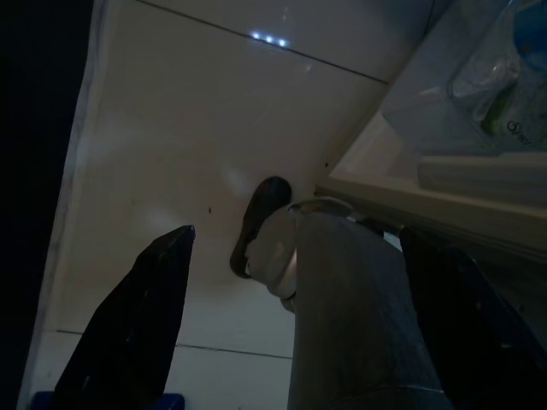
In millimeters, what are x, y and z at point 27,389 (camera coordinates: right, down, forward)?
(-395, 294, 551)

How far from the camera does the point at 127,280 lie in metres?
0.082

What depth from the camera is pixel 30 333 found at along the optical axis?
0.539 m

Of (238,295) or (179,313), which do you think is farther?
(238,295)

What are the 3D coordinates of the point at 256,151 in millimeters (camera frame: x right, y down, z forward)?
(-33, -88, 582)

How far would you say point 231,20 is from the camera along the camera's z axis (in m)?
0.542

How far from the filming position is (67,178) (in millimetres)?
526

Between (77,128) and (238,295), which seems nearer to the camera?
(77,128)

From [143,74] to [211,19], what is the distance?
13.6 cm

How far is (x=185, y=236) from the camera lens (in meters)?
0.103

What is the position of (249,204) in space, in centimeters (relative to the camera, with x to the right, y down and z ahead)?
(-4.7, 0.1, 59.4)

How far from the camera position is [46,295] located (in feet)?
1.766

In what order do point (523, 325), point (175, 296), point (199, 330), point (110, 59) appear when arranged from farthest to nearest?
point (199, 330) → point (110, 59) → point (175, 296) → point (523, 325)

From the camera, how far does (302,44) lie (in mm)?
572

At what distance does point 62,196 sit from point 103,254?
10.8 centimetres

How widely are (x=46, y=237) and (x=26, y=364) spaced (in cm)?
20.7

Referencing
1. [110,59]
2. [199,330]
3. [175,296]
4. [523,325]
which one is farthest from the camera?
[199,330]

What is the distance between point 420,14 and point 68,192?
0.648 m

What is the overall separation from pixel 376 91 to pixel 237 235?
13.63 inches

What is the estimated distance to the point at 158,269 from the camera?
8.3 cm

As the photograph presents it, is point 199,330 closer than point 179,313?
No

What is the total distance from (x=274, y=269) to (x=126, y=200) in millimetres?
347

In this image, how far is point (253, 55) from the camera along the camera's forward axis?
1.829 ft
